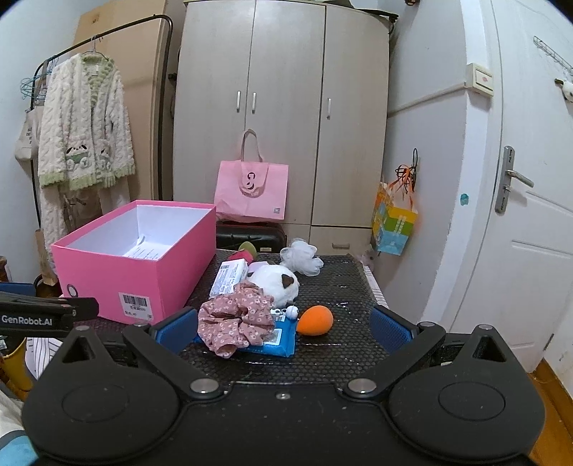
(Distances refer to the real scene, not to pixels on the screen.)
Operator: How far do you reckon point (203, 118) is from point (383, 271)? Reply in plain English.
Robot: Measured in 3D, the distance from point (203, 118) to point (383, 271) is 1.130 m.
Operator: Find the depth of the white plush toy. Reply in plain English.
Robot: In this image, the depth of the white plush toy is roughly 0.374 m.
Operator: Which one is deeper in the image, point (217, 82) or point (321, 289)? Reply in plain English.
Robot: Of point (321, 289) and point (217, 82), the more remote from the camera is point (217, 82).
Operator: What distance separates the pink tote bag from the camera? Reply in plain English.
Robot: Measured from the camera, the pink tote bag is 1.145 m away.
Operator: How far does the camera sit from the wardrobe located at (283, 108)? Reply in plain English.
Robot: The wardrobe located at (283, 108) appears at a camera distance of 1.123 m.
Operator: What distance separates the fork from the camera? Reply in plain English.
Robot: I don't see any fork in this image.
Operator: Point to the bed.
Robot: I can't tell, because I don't see any bed.
